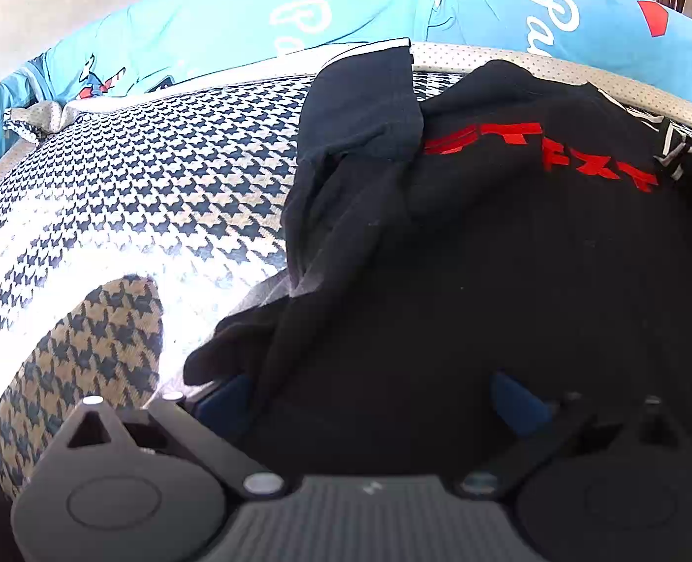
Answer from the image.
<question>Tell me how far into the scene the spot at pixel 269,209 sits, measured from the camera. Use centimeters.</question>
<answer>24.2 centimeters</answer>
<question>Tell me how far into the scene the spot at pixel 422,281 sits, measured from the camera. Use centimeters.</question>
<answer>17.0 centimeters</answer>
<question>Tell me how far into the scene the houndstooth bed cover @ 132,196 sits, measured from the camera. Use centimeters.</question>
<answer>27.7 centimeters</answer>
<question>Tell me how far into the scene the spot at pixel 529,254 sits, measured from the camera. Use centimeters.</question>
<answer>17.7 centimeters</answer>
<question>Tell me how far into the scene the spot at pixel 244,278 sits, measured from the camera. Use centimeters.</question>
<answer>20.2 centimeters</answer>
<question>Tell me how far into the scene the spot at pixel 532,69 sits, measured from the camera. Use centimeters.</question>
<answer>34.5 centimeters</answer>
